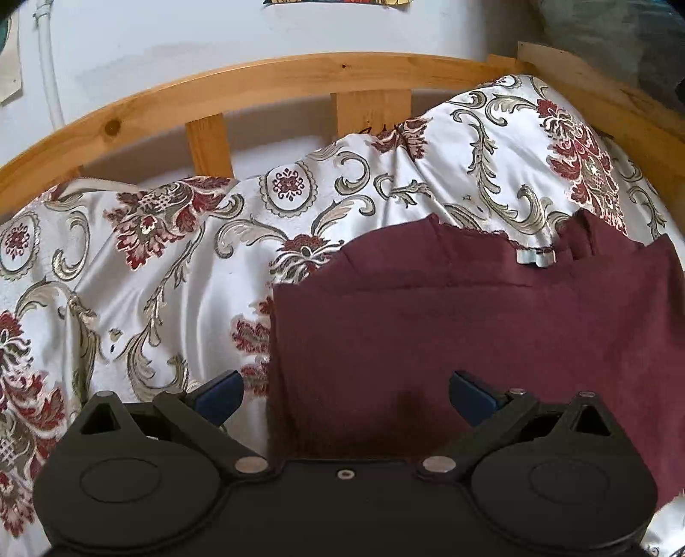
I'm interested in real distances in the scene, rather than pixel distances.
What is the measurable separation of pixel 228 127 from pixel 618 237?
0.469 metres

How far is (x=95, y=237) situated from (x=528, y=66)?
0.701 m

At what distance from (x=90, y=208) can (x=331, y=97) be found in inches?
12.72

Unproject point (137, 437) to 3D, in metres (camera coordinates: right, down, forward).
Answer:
(-0.051, 0.034, 0.060)

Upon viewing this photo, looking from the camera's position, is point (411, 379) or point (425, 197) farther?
point (425, 197)

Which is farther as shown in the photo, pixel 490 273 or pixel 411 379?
pixel 490 273

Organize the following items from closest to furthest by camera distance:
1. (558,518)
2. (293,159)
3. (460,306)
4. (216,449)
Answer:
(558,518)
(216,449)
(460,306)
(293,159)

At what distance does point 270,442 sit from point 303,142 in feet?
1.200

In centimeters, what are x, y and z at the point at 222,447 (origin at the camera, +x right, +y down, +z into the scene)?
(-2.9, 3.5, 6.5)

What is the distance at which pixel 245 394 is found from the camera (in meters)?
0.205

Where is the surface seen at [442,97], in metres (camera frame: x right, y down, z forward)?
(0.146, -0.306, 0.411)

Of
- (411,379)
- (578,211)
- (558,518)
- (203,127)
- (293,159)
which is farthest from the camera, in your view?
(293,159)

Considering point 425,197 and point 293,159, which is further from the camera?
point 293,159

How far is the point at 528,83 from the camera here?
0.320 metres

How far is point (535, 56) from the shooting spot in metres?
0.391

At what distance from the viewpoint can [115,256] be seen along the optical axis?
253mm

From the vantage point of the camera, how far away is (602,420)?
66mm

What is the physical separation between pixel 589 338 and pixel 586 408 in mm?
196

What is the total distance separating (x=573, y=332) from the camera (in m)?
0.222

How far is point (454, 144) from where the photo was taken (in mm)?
332

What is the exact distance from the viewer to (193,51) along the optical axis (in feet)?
0.937

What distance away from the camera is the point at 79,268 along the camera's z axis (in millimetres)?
234

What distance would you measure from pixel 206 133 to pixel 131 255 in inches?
6.48
